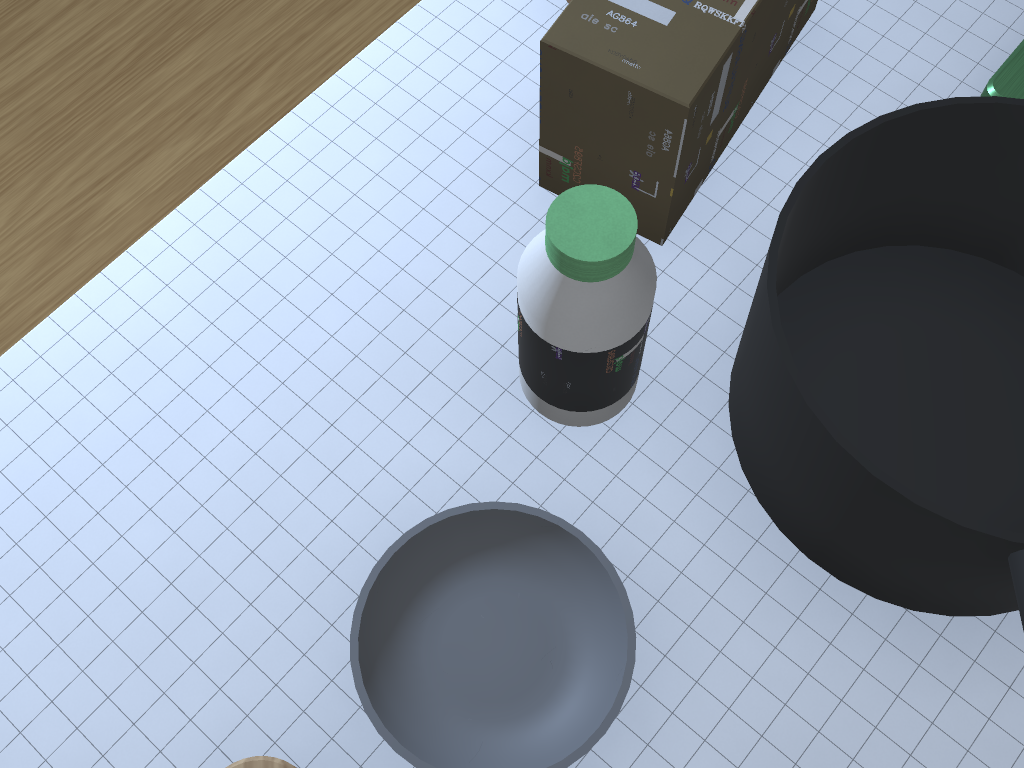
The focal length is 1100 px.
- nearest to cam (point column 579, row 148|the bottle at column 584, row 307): The bottle at column 584, row 307.
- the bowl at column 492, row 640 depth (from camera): 41cm.
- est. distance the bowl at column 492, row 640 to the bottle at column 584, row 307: 13cm.
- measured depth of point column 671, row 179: 44cm.
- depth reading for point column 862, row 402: 45cm.
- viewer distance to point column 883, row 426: 44cm.
